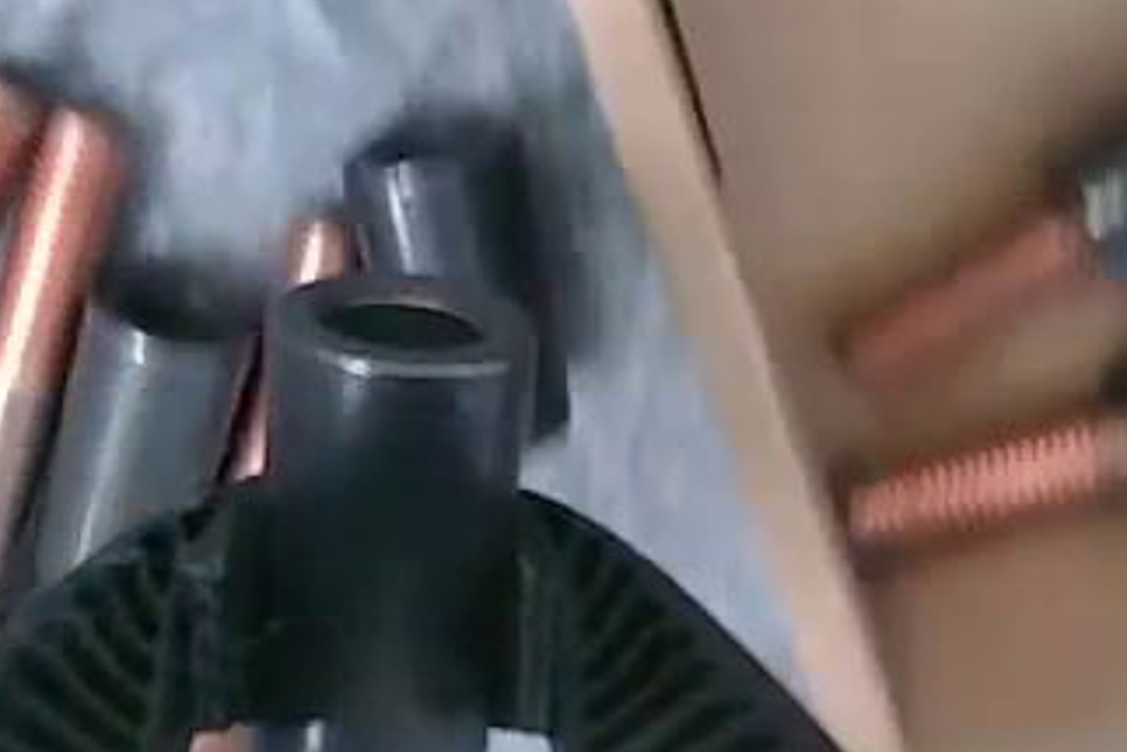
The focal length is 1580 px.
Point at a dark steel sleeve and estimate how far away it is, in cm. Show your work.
Pixel: (379, 522)
Edge pixels: (251, 533), (513, 555)
Span in pixels = √((513 − 251)² + (555 − 533)²) = 263 px
Physical span ≈ 2.0 cm
Distance from the camera = focal length × physical span / span in pixels = 1580 × 2.0 / 263 = 12.0 cm
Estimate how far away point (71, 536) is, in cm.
16.9
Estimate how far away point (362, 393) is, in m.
0.11
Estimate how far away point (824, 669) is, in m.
0.15
